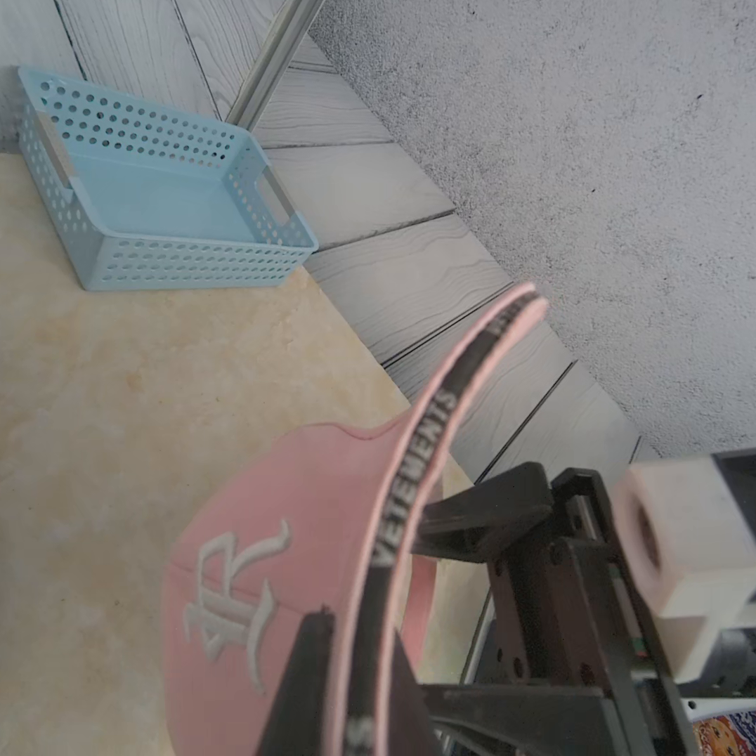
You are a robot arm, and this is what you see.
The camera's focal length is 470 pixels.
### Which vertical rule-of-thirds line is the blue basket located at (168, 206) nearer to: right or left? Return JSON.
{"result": "left"}

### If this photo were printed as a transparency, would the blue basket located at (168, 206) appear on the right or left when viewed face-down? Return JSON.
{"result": "right"}

